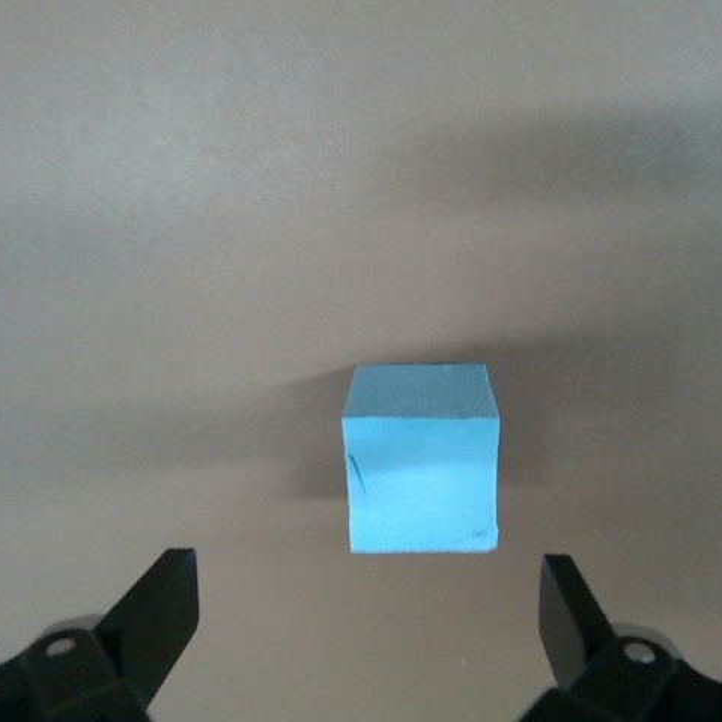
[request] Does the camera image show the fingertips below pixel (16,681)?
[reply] No
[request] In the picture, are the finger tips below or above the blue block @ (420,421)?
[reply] Below
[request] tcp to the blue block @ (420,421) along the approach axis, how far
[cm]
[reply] Roughly 4.9 cm
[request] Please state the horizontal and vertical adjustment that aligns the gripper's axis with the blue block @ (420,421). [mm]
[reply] Right 15 mm, up 39 mm
